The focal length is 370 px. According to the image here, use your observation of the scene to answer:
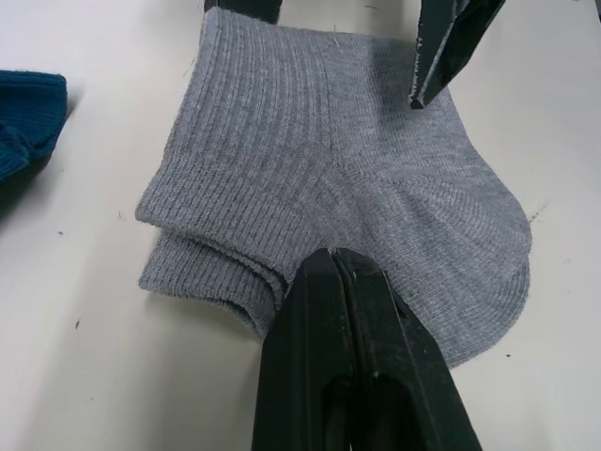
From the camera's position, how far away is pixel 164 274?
8.4 cm

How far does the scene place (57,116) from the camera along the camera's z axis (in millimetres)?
137

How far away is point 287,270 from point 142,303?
0.168 feet

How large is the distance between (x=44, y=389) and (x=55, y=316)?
20mm

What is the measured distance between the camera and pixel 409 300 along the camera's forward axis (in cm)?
9.4

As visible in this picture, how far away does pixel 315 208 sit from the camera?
0.326 feet

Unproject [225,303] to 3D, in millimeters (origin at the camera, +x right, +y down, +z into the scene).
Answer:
(-18, 19, 89)

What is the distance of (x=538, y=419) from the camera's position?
0.096 metres

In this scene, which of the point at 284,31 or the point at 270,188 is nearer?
the point at 270,188

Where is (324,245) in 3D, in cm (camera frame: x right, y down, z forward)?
(0.6, 0.5, 9.4)

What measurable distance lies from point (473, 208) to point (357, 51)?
72mm

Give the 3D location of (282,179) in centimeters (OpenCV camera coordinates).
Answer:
(-0.5, -1.2, 9.9)

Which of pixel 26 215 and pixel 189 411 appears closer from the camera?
pixel 189 411

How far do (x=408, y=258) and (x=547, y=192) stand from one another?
6.9cm

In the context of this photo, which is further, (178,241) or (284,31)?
(284,31)

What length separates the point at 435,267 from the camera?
0.097 m

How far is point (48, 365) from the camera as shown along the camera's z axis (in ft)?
0.339

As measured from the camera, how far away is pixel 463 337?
0.302ft

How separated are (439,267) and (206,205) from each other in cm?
6.1

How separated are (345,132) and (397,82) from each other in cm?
3.4

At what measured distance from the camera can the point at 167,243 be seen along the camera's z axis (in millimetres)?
88
